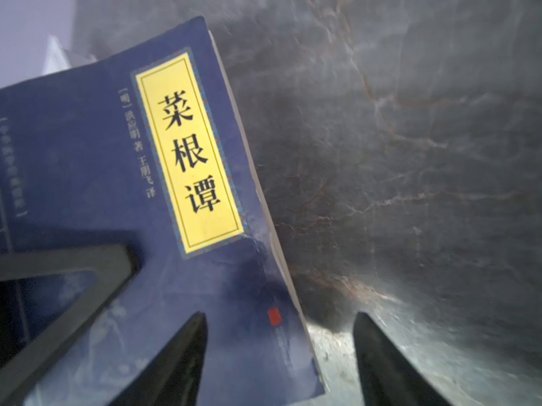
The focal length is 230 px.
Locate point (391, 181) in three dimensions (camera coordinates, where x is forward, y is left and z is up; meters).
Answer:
(0.123, -0.066, 0.011)

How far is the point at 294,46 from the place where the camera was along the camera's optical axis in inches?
6.23

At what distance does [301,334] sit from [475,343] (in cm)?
8.0

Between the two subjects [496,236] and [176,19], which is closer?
[496,236]

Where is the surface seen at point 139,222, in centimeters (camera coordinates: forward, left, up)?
(11.7, 6.5, -0.9)

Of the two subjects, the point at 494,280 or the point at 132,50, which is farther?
the point at 132,50

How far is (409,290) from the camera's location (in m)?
0.117

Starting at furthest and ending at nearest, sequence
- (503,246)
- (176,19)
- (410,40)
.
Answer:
(176,19) → (410,40) → (503,246)

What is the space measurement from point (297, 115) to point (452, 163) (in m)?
0.093

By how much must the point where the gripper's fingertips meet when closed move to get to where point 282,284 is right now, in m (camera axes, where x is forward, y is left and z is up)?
(0.010, -0.003, 0.013)

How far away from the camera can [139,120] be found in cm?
12.0

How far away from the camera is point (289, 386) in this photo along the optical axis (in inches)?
4.09

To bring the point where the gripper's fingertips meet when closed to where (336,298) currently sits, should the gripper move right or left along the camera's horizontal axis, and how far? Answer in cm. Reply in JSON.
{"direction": "right", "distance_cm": 3.7}

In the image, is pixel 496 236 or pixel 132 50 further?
pixel 132 50

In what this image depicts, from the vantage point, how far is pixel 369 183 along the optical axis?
0.423 feet

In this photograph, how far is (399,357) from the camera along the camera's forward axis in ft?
0.222

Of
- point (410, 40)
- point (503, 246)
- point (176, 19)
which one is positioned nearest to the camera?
point (503, 246)

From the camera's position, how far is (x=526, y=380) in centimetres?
9.3

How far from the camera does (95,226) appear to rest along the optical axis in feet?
0.390

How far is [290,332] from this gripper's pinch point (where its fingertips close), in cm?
1.3

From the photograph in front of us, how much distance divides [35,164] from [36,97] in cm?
3.5

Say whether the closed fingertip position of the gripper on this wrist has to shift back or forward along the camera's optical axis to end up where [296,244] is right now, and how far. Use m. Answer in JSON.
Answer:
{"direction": "forward", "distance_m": 0.059}

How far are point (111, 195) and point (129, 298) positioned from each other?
4.9 centimetres

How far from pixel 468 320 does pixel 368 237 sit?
0.055 metres

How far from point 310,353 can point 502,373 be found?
0.084m

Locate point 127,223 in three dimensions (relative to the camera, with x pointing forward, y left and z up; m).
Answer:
(0.118, 0.071, -0.010)

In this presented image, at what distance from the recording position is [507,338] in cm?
9.6
